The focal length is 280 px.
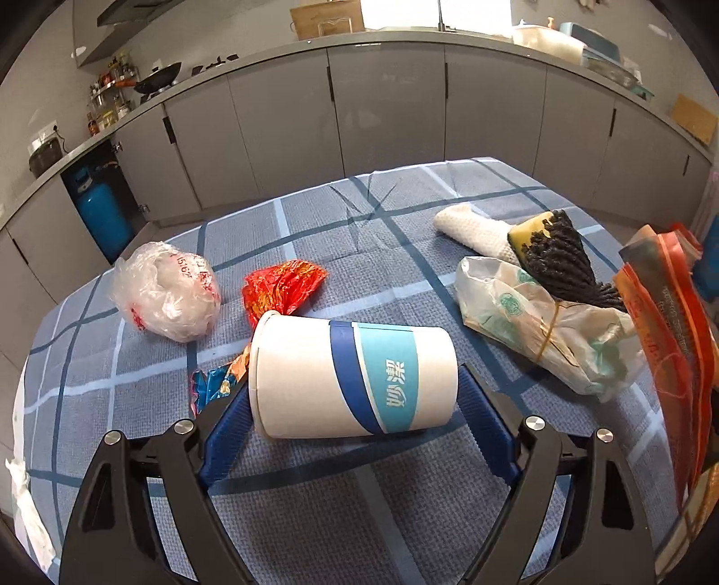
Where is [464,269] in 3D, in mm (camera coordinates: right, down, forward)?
(72, -17, 175)

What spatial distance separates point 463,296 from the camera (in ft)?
0.596

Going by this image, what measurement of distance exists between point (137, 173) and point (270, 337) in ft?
5.707

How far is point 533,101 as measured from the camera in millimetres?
731

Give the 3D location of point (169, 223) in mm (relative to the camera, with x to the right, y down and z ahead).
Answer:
(-1152, -445, 1392)

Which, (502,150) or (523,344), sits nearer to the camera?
(523,344)

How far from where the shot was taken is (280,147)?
1050 mm

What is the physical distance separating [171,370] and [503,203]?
1.300 feet

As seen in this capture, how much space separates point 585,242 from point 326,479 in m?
0.350

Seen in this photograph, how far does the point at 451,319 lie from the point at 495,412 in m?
0.124

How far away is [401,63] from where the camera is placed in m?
0.740

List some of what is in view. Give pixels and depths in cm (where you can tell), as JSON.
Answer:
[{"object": "pale printed bag", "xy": [539, 324], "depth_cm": 13.9}, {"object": "white cloth roll", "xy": [476, 229], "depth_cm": 23.7}, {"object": "blue checked tablecloth", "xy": [359, 234], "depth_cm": 26.7}, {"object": "red wrapper", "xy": [283, 283], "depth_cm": 18.9}, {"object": "small blue-orange wrapper", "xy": [211, 386], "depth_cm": 14.7}, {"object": "crumpled clear bag", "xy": [166, 293]}]

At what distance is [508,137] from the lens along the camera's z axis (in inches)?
34.80

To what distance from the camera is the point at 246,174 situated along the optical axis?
1.158 m

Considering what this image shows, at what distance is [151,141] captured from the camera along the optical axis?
97.1 centimetres

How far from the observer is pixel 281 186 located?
1.201m

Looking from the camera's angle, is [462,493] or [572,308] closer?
[462,493]

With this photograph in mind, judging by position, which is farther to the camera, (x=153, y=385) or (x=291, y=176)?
(x=291, y=176)
